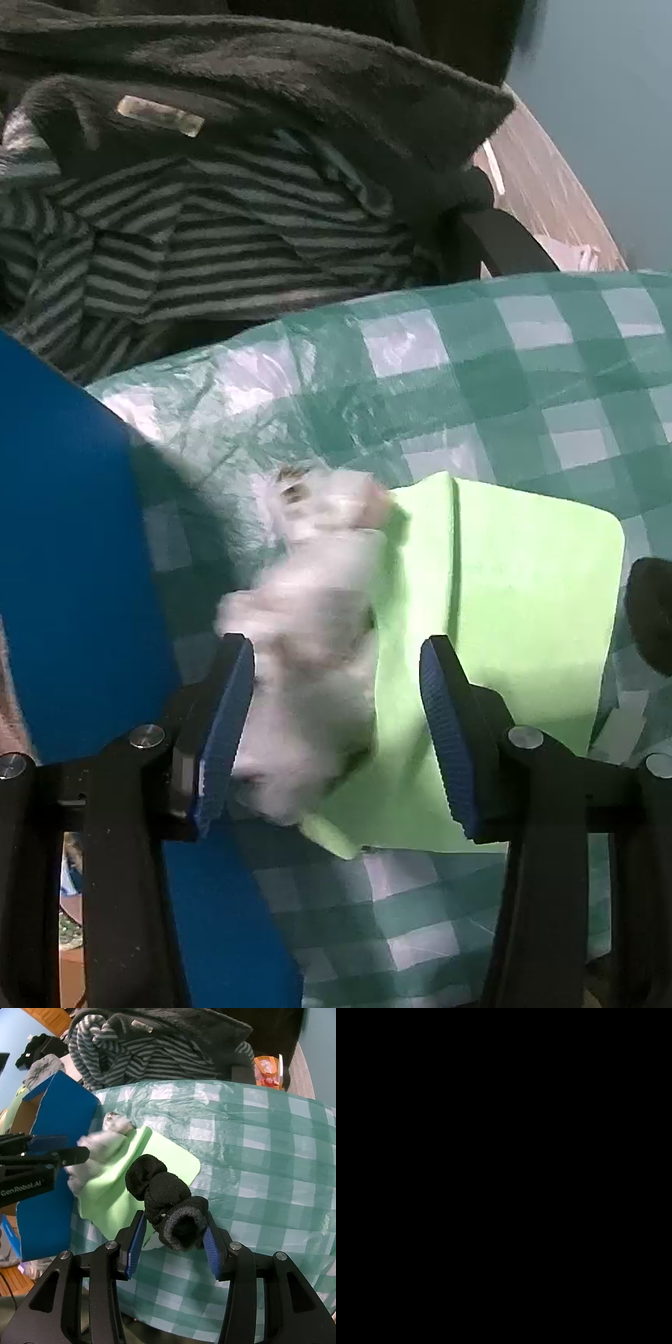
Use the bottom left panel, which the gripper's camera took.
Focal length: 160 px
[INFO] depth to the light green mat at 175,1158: 0.202 m
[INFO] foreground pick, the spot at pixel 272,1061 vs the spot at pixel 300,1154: The spot at pixel 300,1154
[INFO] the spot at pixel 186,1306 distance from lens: 0.164 m
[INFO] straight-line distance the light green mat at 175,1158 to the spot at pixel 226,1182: 0.071 m
